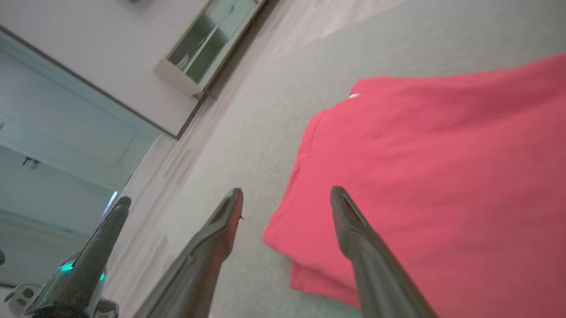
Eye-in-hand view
Need depth of the spot at (368, 28) from the camera. 11.5 in
Depth to the spot at (74, 144), please. 86.9 in
Tell me the distance from the camera to the spot at (81, 270). 6.1 in
The spot at (293, 140) — depth? 10.8 in
Next, the distance between the spot at (96, 202) and the spot at (388, 170). 129.2 in
